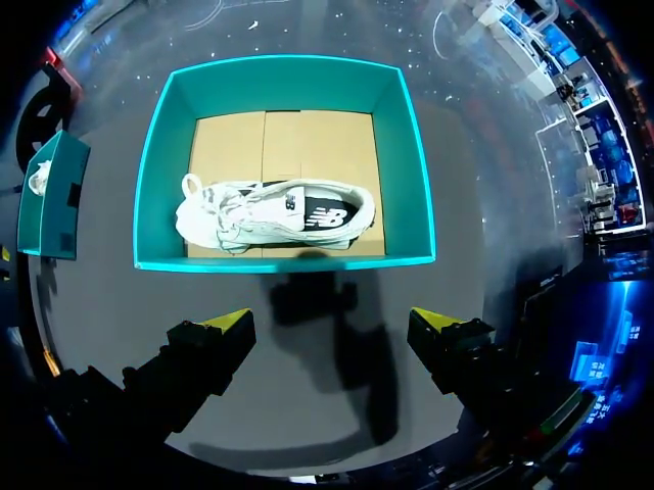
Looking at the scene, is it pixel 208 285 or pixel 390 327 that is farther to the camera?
pixel 390 327

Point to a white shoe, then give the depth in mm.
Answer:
[271, 216], 245 mm

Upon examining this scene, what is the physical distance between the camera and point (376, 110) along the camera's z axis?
359 mm

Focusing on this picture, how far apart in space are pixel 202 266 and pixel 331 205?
0.186 metres

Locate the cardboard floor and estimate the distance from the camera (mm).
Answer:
[308,143], 361 mm

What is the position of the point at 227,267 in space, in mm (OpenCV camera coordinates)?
(-101, 32, 197)

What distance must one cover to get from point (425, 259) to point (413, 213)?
71mm

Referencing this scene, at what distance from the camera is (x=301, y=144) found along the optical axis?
14.16 inches

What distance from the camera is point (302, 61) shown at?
0.241 meters

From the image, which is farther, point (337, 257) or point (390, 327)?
point (390, 327)

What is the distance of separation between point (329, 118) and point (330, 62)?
0.129m

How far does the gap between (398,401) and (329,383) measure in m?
0.177

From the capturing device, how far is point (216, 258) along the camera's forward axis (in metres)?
0.297

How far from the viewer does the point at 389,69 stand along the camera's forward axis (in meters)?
0.257

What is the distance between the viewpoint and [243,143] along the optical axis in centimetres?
34.1

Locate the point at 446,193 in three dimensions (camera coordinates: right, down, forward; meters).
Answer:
(0.251, -0.092, 0.413)

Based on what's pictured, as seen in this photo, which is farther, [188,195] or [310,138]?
[310,138]

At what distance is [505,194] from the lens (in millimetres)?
587

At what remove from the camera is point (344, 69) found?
263 mm
